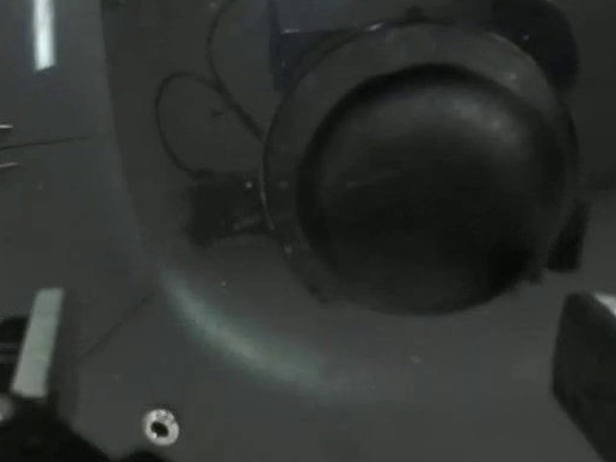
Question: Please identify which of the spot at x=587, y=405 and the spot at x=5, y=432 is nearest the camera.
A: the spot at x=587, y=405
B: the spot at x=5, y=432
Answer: B

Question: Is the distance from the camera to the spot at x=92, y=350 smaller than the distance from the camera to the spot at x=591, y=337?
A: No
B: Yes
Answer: A

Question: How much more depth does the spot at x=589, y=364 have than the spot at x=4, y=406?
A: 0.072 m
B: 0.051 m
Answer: B

